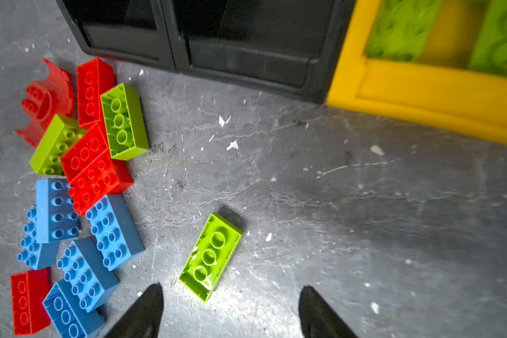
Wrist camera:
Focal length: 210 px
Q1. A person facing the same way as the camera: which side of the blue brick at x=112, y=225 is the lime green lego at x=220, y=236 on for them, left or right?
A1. right

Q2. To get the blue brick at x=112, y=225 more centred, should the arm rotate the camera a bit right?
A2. no

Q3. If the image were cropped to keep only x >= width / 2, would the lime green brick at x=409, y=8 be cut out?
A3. no

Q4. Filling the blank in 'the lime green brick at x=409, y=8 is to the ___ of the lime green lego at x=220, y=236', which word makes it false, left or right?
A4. left

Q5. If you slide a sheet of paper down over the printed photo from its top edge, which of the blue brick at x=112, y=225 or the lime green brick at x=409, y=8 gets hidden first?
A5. the lime green brick

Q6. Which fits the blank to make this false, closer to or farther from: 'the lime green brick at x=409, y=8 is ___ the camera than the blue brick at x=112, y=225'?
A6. farther from

